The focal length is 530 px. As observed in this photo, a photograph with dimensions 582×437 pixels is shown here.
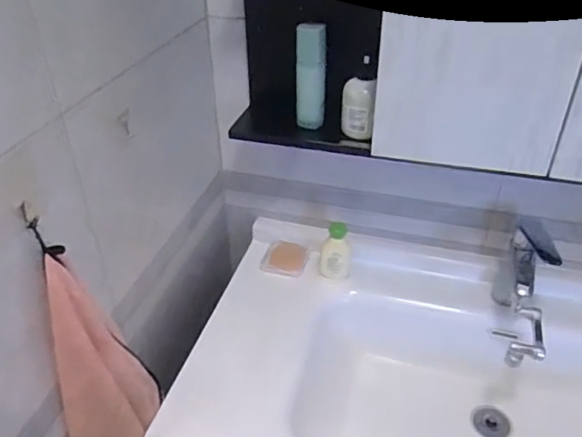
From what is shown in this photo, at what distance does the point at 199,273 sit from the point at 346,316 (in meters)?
0.303

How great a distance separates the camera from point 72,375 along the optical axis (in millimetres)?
667

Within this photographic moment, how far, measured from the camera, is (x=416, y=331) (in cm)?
101.9

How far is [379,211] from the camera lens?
1.016 meters

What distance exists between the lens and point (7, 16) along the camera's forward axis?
1.706ft

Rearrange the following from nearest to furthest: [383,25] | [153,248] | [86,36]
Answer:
1. [86,36]
2. [383,25]
3. [153,248]

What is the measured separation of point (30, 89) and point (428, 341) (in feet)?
2.604

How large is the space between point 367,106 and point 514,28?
233 millimetres

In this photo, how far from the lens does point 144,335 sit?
874mm

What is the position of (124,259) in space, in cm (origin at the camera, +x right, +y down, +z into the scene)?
(-24.8, 6.0, 79.0)

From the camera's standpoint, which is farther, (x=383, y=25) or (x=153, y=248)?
(x=153, y=248)

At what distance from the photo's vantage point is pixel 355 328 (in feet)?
3.325

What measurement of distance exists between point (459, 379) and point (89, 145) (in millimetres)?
757

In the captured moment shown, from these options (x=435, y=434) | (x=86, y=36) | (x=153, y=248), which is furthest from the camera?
(x=435, y=434)

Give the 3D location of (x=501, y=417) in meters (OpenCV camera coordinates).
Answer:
(0.376, 0.354, 0.950)

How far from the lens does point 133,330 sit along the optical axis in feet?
2.753

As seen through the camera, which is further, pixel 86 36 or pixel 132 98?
pixel 132 98

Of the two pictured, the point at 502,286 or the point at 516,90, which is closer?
the point at 516,90

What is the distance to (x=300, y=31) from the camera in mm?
806

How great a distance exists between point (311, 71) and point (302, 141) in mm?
117

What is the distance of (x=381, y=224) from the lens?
3.345 feet

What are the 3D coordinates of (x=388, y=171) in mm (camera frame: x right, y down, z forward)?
(181, -87, 990)

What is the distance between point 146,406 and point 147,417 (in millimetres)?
18
